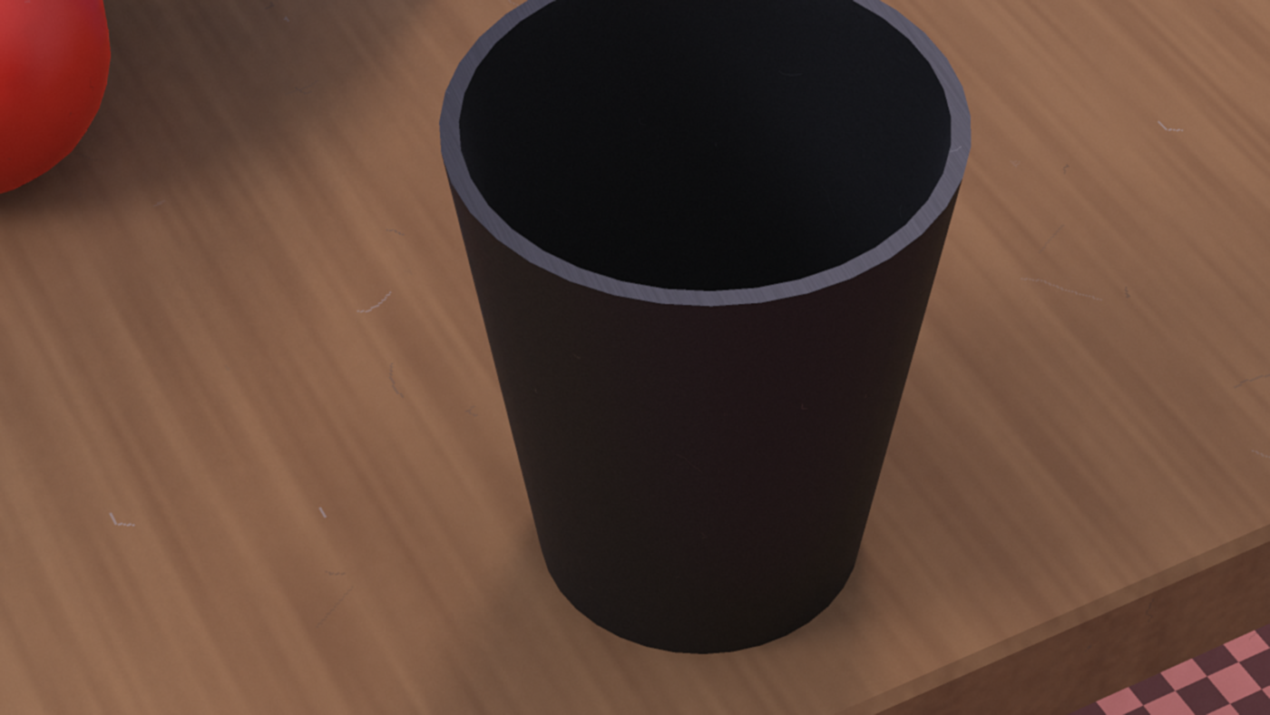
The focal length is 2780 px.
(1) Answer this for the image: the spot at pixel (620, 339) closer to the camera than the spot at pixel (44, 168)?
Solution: yes
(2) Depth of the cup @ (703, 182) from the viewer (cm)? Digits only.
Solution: 48
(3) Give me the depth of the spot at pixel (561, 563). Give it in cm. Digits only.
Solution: 47
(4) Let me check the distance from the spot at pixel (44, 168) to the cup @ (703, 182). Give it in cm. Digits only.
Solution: 14
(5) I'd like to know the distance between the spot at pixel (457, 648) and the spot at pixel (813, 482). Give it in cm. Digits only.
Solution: 7
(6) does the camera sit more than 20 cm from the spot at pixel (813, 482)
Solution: yes
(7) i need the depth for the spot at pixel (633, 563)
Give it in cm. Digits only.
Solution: 45
